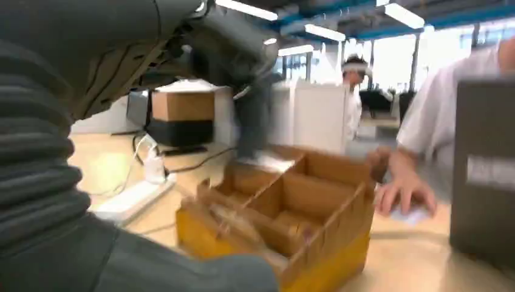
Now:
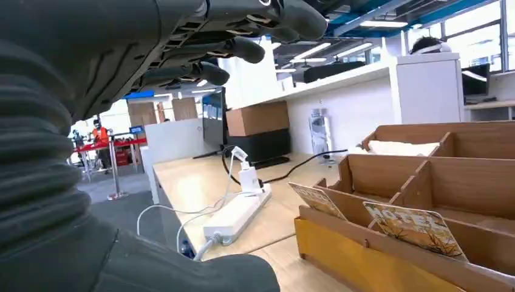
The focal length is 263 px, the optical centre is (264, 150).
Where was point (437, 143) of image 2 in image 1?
[292, 162]
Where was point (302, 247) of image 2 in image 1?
[180, 234]
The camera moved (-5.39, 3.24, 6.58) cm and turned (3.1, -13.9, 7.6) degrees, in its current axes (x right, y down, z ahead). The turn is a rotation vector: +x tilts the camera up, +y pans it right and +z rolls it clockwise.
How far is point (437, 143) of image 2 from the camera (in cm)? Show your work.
Same point in image 1: (292, 162)
Lens distortion: small
With the camera's turn undone = (292, 162) rotated by (-3.1, 13.9, -7.6) degrees = (362, 169)
Parallax in x = 362 - 437 = -75 px
Pixels from centre = 362 - 264 = 98 px
Depth = (focal length * move right - pixels from centre * move ahead) / parallax = (263 * (-5.39) - 98 * 6.58) / (-75) = (-1417.57 - 644.84) / (-75) = -2062.41 / (-75) = 27.5 cm
